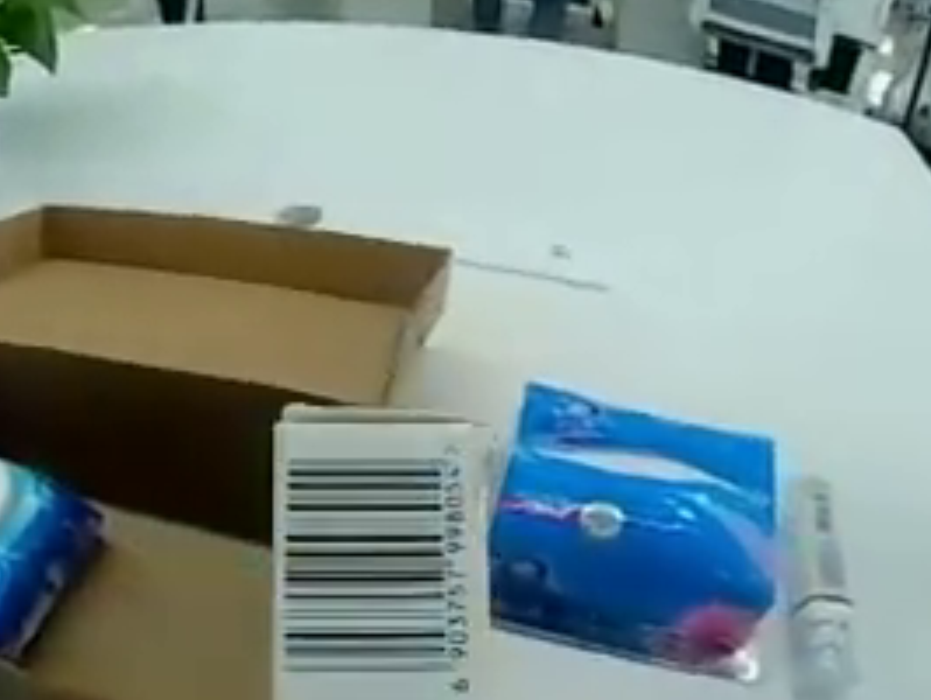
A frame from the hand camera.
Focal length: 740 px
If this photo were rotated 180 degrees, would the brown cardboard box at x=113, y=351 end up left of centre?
no

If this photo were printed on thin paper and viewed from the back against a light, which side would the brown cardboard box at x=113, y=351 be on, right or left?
right

